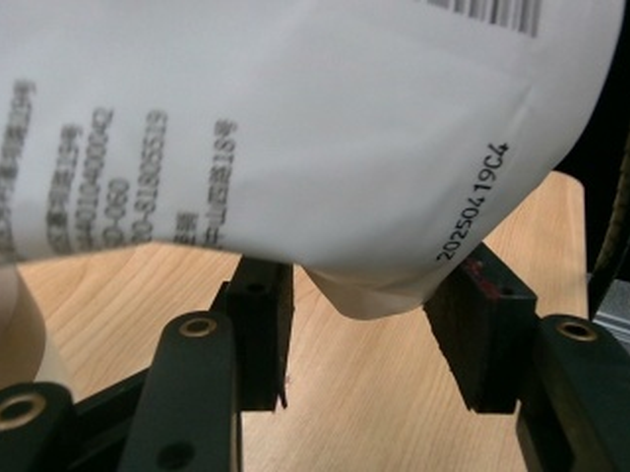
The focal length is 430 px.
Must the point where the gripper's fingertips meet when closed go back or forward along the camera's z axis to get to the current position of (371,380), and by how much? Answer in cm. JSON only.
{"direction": "forward", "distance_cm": 7.3}

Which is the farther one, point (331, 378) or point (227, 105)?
point (331, 378)

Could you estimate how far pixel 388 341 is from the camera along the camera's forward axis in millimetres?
205

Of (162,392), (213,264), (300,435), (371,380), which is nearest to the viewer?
(162,392)

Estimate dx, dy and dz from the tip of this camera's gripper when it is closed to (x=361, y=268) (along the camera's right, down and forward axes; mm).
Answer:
(-4, -3, -49)

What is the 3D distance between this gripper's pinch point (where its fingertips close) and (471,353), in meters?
0.042

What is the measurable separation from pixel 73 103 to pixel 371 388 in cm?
15.8

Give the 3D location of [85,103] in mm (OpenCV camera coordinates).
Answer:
(-34, -20, 64)

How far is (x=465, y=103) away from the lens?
0.223ft

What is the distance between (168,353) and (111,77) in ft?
0.139

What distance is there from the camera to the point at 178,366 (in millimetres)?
60

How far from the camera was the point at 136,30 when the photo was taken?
6.4 cm

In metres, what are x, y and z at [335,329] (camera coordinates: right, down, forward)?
(0.010, 0.046, 0.211)

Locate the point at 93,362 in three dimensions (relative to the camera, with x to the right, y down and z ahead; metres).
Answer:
(-0.100, 0.057, 0.193)

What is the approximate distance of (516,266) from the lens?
25.3cm

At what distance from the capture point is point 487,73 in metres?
0.059

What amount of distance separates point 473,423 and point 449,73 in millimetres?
151

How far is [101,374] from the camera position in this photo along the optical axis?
18.8cm

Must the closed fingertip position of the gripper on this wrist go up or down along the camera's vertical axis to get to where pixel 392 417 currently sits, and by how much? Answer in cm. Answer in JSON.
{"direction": "down", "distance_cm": 6.6}

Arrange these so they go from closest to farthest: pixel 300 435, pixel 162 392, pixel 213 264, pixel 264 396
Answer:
pixel 162 392 → pixel 264 396 → pixel 300 435 → pixel 213 264

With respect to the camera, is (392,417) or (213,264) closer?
(392,417)

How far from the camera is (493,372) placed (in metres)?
0.074

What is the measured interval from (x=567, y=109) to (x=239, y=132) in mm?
56

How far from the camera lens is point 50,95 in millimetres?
64

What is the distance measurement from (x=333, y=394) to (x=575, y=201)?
0.832 ft

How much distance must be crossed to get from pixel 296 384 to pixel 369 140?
0.142 m

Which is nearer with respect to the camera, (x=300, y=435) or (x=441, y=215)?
(x=441, y=215)
